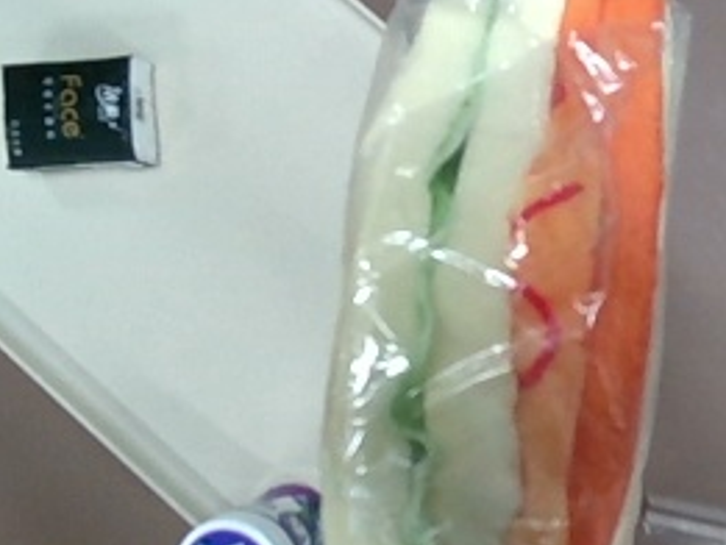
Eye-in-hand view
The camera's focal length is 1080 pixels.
Operator: Depth to the spot at x=104, y=59, please.
Robot: The distance between the camera and the spot at x=104, y=59 comes out to 22.5 inches.
Operator: please estimate depth for the sandwich at x=493, y=365
Robot: The estimated depth of the sandwich at x=493, y=365 from the camera is 5.2 inches.
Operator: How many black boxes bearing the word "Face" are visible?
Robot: There is one such box visible.
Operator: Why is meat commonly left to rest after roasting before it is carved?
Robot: Resting helps the meat retain its juices when it is carved.
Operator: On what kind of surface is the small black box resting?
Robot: A plain white, flat surface
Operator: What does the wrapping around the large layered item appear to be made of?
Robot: The wrapping appears to be made of clear plastic.
Operator: Depth reading at the spot at x=201, y=310?
Robot: The photo places the spot at x=201, y=310 at a depth of 23.2 inches.
